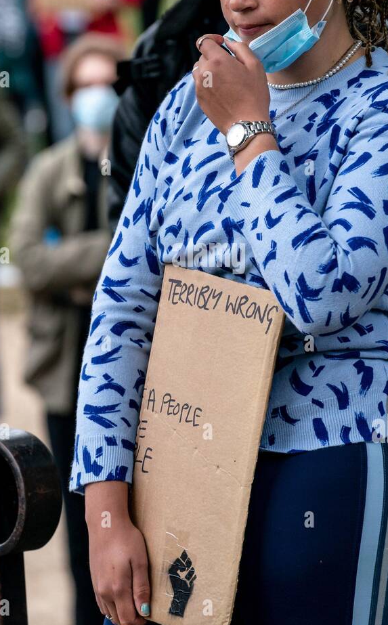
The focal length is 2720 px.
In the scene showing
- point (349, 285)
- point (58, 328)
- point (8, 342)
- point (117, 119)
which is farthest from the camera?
point (8, 342)

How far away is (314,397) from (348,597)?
0.30 meters

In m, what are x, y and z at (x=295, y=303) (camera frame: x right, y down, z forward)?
(0.14, -0.01, 3.83)

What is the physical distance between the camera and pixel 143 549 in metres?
4.29

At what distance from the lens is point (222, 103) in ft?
13.3

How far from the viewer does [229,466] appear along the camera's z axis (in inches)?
159

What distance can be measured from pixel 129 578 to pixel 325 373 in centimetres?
51

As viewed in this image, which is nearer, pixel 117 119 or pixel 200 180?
pixel 200 180

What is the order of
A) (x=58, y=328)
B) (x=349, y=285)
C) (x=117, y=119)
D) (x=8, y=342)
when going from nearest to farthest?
(x=349, y=285) < (x=117, y=119) < (x=58, y=328) < (x=8, y=342)

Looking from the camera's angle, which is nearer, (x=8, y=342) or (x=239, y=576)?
(x=239, y=576)

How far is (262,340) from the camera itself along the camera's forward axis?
3.98 metres

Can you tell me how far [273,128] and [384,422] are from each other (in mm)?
471

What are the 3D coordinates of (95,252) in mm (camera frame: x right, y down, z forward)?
(-341, -207, 9438)

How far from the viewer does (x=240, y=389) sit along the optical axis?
4036 millimetres

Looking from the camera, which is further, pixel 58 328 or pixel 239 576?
pixel 58 328

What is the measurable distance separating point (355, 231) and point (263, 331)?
0.24 metres

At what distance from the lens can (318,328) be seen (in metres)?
3.84

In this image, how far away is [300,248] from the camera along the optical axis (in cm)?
380

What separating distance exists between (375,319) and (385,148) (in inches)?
10.7

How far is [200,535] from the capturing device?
13.5 feet

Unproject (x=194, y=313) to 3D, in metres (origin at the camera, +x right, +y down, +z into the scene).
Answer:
(0.00, 0.00, 4.22)

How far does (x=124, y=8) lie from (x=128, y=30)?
660cm

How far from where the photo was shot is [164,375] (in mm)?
4310
